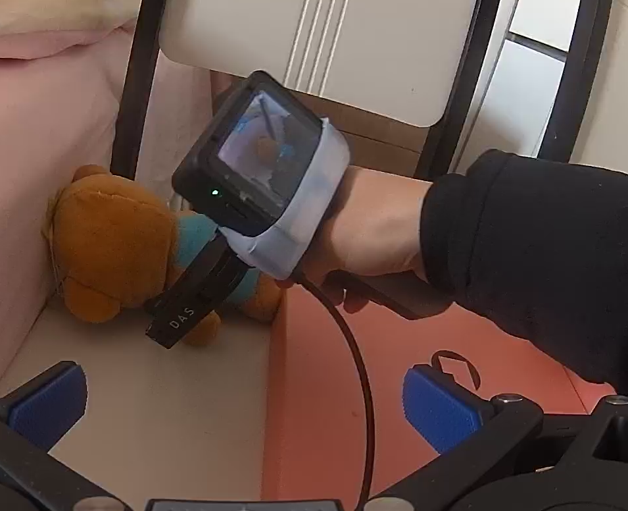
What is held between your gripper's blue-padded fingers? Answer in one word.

Nothing

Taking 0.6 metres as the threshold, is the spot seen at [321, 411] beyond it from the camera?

nope

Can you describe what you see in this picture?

A person's arm in a black sleeve holds a dark device with a small screen and a cable over a pale chair, where a brown stuffed toy in a blue top lies beside a reddish-pink box-like object, with my two blue-padded gripper fingers in the foreground.

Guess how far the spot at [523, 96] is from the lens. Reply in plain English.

From where the picture was taken, the spot at [523, 96] is about 1.153 metres away.

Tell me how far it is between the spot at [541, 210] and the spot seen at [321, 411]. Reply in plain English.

As the crow flies, the spot at [541, 210] to the spot seen at [321, 411] is 0.190 metres.

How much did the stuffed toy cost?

I can't tell the stuffed toy's price from this photo.

